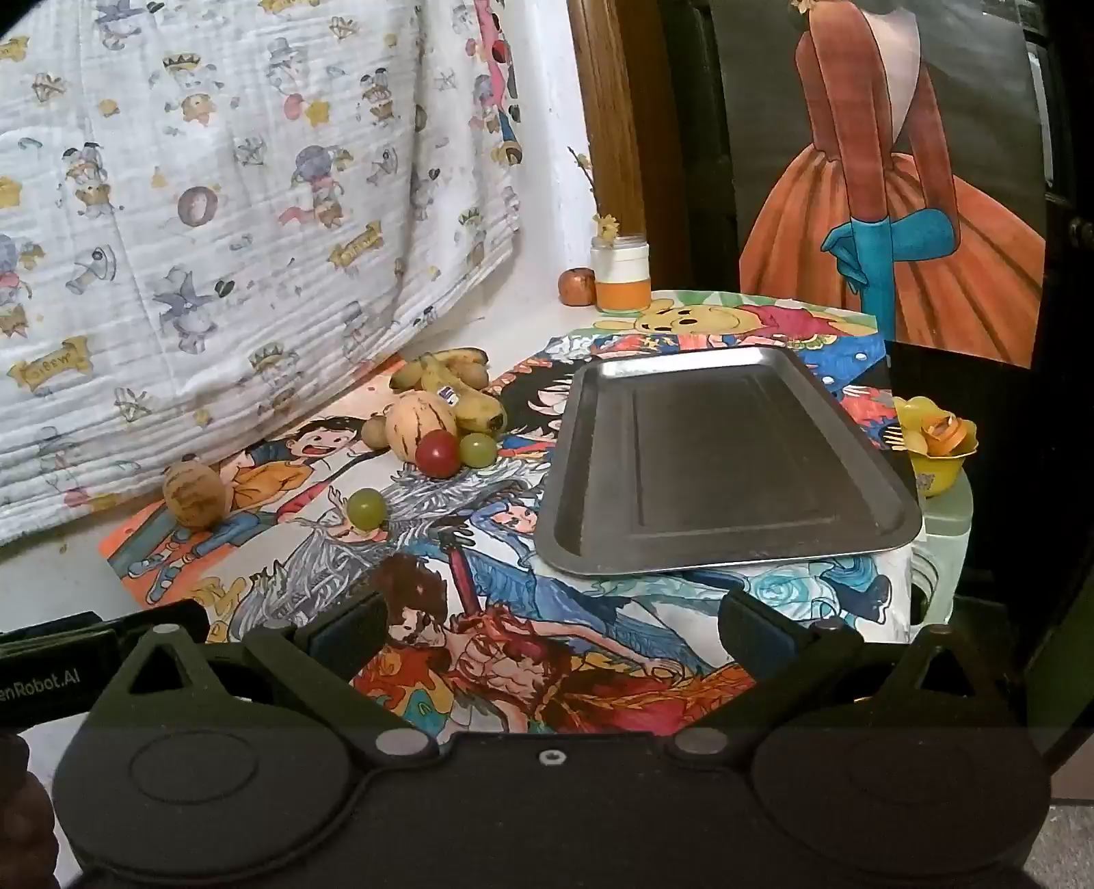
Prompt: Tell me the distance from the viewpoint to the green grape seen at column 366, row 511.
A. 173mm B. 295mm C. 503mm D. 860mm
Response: B

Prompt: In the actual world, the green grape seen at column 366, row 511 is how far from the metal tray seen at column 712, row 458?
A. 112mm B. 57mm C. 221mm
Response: C

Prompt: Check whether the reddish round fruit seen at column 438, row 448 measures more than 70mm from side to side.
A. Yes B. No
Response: B

